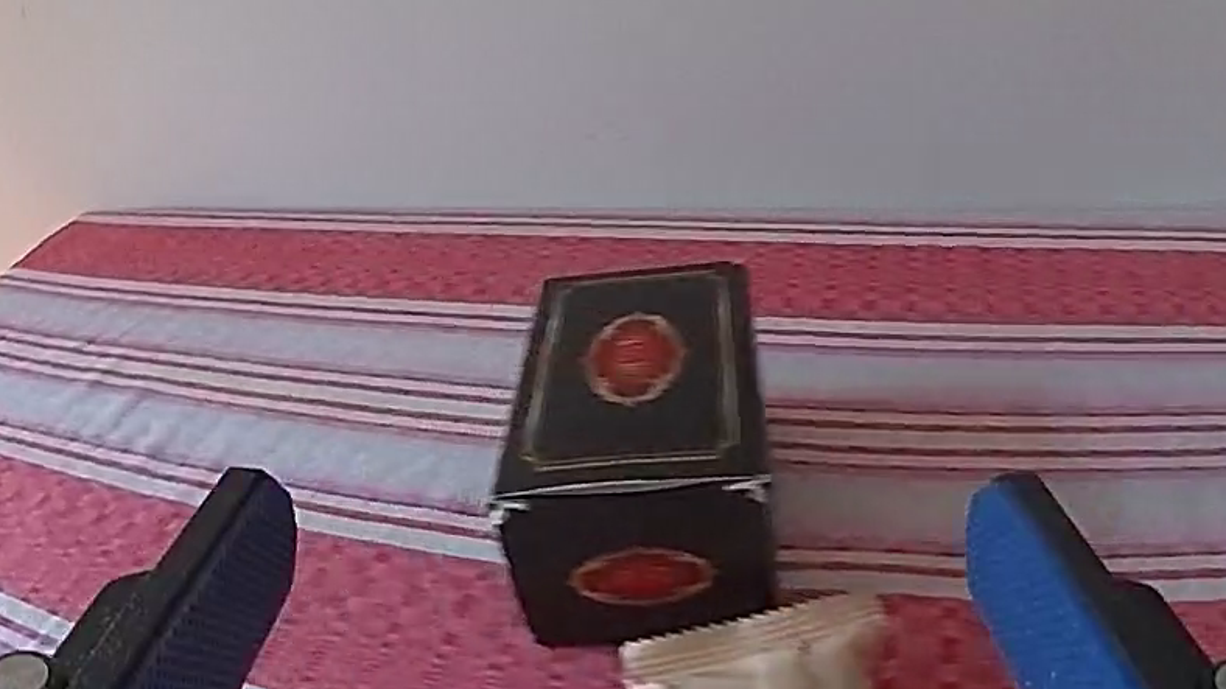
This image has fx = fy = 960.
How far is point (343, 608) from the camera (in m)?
0.213
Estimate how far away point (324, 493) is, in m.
0.252
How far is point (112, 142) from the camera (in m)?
0.442
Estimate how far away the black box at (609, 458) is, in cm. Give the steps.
Physical span: about 5.3 cm
Edges: (499, 469), (765, 443)
Apparent span = sqrt((765 - 499)^2 + (469 - 443)^2) = 267 px
Depth = focal length * physical span / apparent span = 960 * 5.3 / 267 = 19.1 cm
